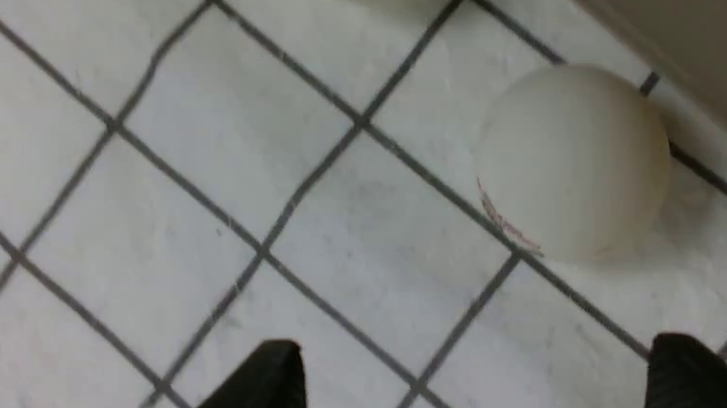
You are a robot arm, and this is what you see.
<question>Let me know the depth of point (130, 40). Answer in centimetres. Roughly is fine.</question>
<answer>23 centimetres or so.</answer>
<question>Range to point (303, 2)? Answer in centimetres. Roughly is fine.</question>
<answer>Point (303, 2) sits about 22 centimetres away.</answer>
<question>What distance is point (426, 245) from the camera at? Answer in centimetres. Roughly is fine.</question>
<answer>It's about 20 centimetres away.</answer>
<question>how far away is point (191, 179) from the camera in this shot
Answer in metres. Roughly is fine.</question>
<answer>Roughly 0.22 metres from the viewpoint.</answer>
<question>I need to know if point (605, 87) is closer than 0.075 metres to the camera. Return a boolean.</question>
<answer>False</answer>
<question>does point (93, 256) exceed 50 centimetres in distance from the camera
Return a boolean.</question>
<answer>False</answer>
